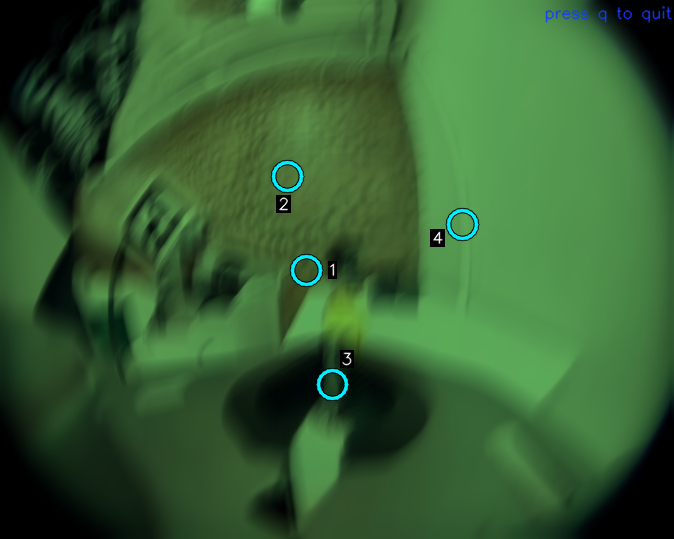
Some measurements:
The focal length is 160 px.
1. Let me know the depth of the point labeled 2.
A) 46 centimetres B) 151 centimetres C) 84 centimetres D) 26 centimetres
C
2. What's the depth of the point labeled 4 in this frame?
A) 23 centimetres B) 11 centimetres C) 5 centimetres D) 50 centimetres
D
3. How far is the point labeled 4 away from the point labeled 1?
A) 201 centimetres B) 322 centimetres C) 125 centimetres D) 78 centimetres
D
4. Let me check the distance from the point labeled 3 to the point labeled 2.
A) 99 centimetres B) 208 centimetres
A
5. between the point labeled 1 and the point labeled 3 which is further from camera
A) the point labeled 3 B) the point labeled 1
B
